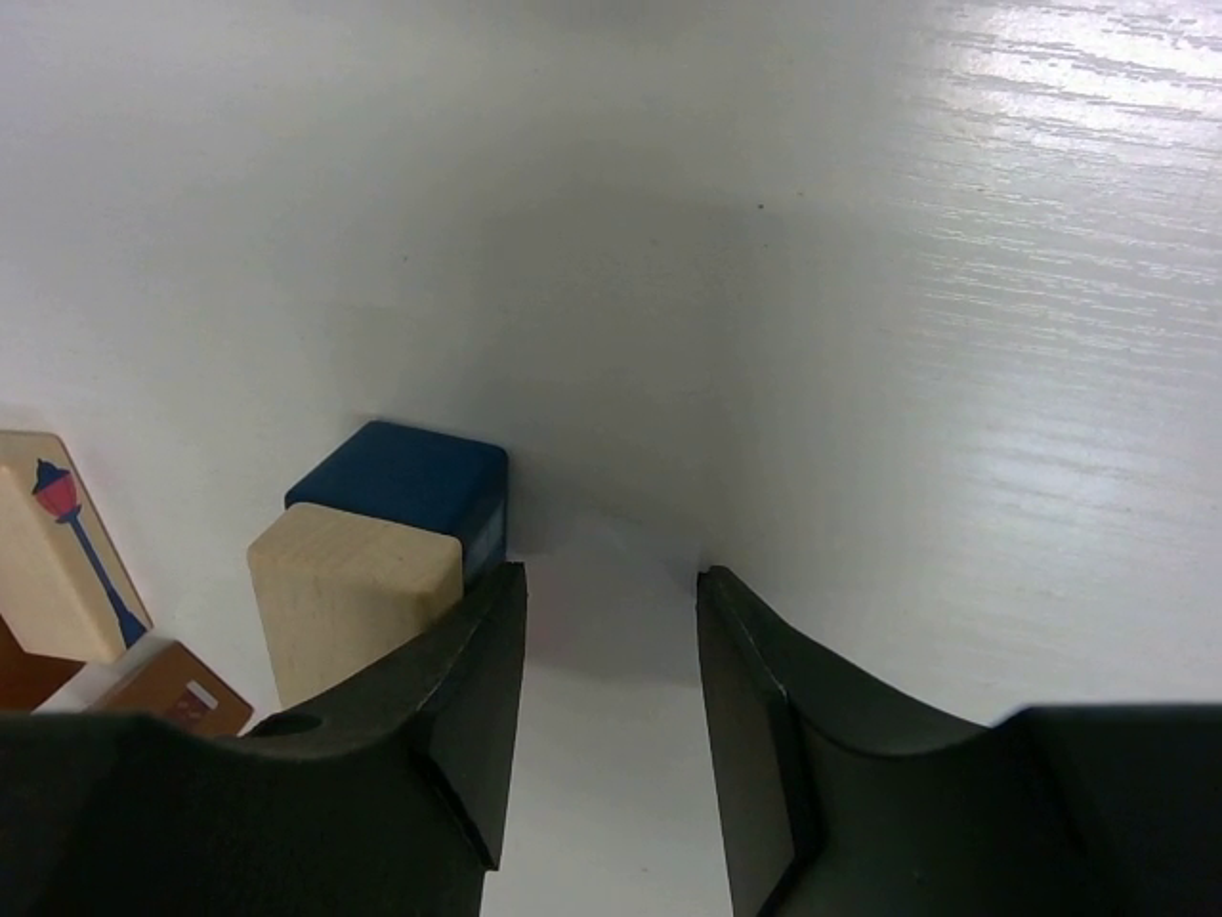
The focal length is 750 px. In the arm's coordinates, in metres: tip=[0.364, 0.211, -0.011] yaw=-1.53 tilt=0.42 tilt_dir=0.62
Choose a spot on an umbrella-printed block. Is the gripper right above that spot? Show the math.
Umbrella-printed block: at (69, 602)
Spot straight below the gripper: (618, 559)
Gap right in the picture ≈ -0.133 m
Gap up in the picture ≈ -0.025 m
Picture right, in the arm's axes = (cos(yaw), sin(yaw)) = (cos(-1.53), sin(-1.53)) = (0.041, -0.999)
Picture up, in the arm's axes = (-sin(yaw), cos(yaw)) = (0.999, 0.041)
Move = gap right × picture right + gap up × picture up = -0.133 × (0.041, -0.999) + (-0.025) × (0.999, 0.041) = (-0.030, 0.132) m
Goal = tip + move = (0.364, 0.211) + (-0.030, 0.132) = (0.334, 0.343) m
Length of the move = √((-0.030)² + 0.132²) = 0.135 m
Lined up (within 0.02 m)? 0.135 ≥ 0.02, so no
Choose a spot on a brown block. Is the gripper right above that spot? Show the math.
Brown block: at (176, 688)
Spot straight below the gripper: (618, 559)
Gap right in the picture ≈ -0.120 m
Gap up in the picture ≈ -0.056 m
Picture right, in the arm's axes = (cos(yaw), sin(yaw)) = (cos(-1.53), sin(-1.53)) = (0.041, -0.999)
Picture up, in the arm's axes = (-sin(yaw), cos(yaw)) = (0.999, 0.041)
Move = gap right × picture right + gap up × picture up = -0.120 × (0.041, -0.999) + (-0.056) × (0.999, 0.041) = (-0.061, 0.118) m
Goal = tip + move = (0.364, 0.211) + (-0.061, 0.118) = (0.303, 0.329) m
Length of the move = √((-0.061)² + 0.118²) = 0.133 m
Lined up (within 0.02 m)? 0.133 ≥ 0.02, so no
